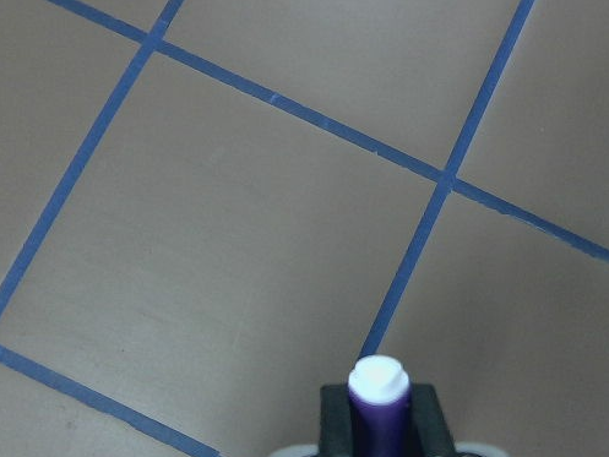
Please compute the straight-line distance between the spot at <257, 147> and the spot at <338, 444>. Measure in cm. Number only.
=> 31.1
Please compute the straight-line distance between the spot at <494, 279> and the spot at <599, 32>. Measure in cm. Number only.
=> 21.6
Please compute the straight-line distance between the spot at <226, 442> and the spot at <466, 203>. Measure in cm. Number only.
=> 23.5
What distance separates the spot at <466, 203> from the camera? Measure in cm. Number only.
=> 40.9
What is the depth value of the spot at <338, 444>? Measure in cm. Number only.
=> 12.4
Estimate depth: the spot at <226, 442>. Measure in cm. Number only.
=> 38.2
